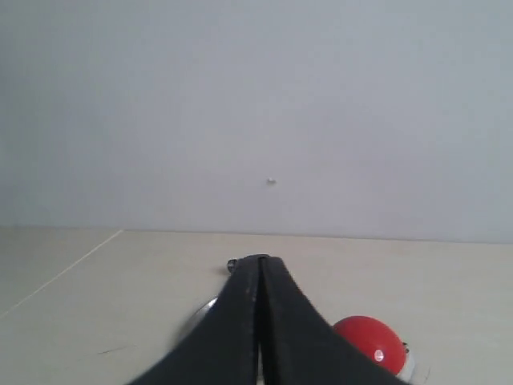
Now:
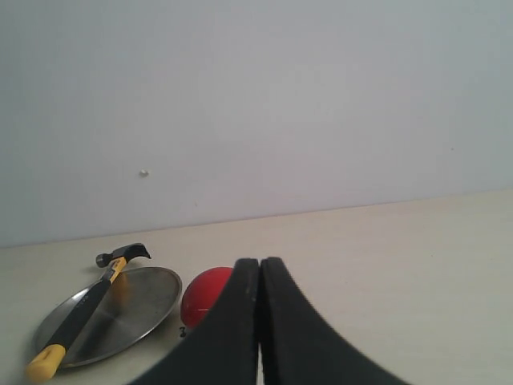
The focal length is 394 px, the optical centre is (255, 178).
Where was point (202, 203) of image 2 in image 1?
[327, 215]
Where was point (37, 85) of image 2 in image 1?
[179, 94]
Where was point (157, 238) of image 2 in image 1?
[280, 246]
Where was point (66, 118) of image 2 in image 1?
[203, 125]
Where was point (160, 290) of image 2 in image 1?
hidden
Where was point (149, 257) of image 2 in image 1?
hidden
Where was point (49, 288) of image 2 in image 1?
[185, 286]
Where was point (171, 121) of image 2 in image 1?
[303, 134]
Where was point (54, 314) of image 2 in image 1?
[193, 320]
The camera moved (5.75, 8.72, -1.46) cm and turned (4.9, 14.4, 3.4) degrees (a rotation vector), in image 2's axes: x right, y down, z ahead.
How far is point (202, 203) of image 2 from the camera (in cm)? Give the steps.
In image 1: (327, 215)
Lens distortion: small
With the camera's turn undone = (327, 215) rotated by (-4.9, -14.4, -3.4) degrees = (230, 247)
Disparity in y = 247 - 203 = 44 px
Pixels from centre = 247 - 178 = 69 px
Depth = (focal length · move down - pixels from centre · move ahead) / disparity = (394 · 8.72 - 69 · (-1.46)) / 44 = (3435.68 - (-100.74)) / 44 = 3536.42 / 44 = 80.4 cm
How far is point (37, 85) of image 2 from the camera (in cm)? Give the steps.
In image 1: (179, 94)
Lens distortion: small
With the camera's turn undone = (179, 94) rotated by (-4.9, -14.4, -3.4) degrees = (66, 131)
Disparity in y = 131 - 85 = 46 px
Pixels from centre = 131 - 178 = -47 px
Depth = (focal length · move down - pixels from centre · move ahead) / disparity = (394 · 8.72 - (-47) · (-1.46)) / 46 = (3435.68 - 68.62) / 46 = 3367.06 / 46 = 73.2 cm
